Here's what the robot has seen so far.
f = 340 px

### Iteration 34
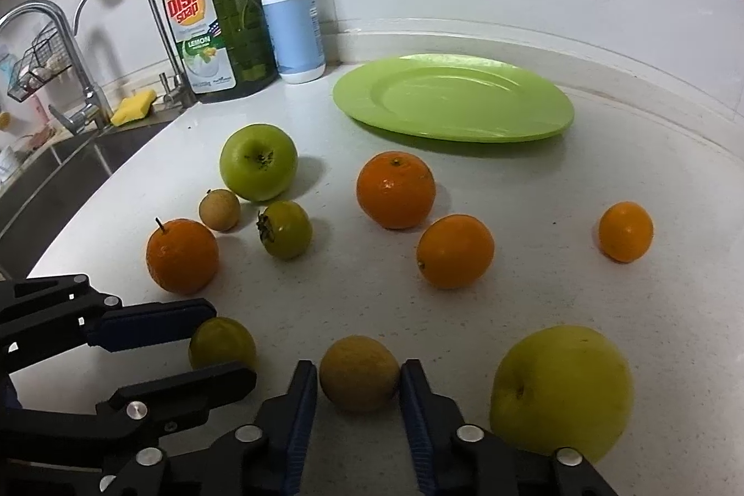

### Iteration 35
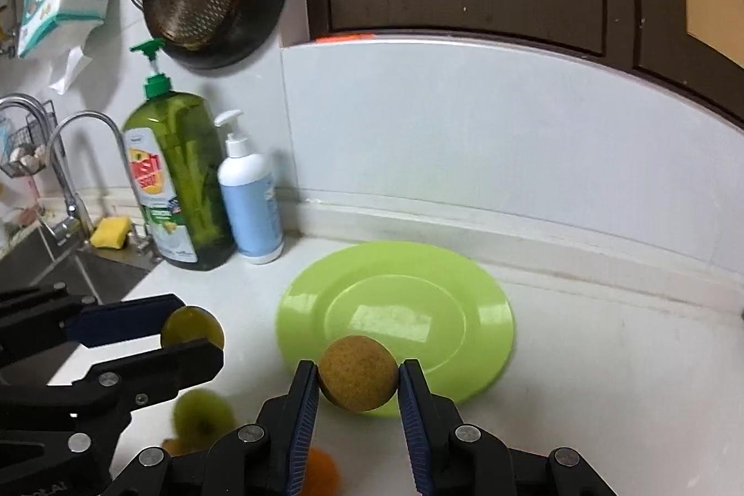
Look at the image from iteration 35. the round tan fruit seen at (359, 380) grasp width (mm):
29
